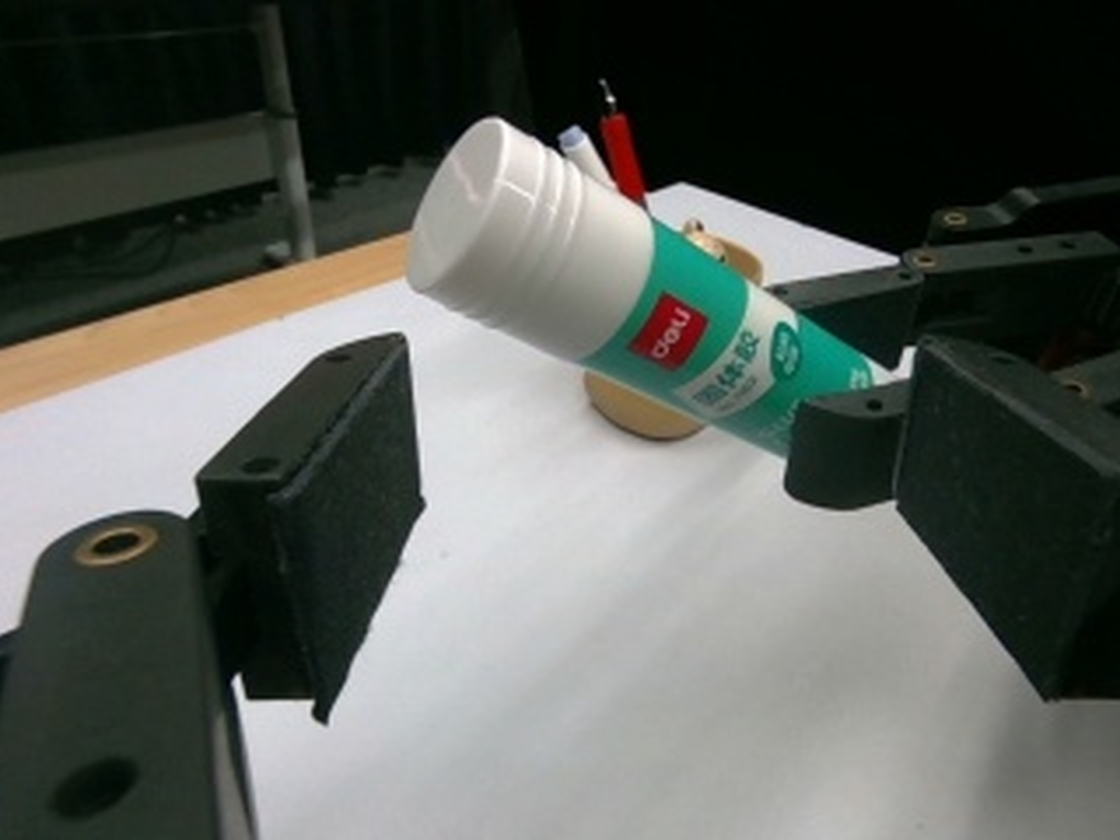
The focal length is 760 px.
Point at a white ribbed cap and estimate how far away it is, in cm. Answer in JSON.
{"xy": [502, 218], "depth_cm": 9.3}
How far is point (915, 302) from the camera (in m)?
0.16
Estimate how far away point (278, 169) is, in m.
1.78
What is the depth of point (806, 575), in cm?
30.7
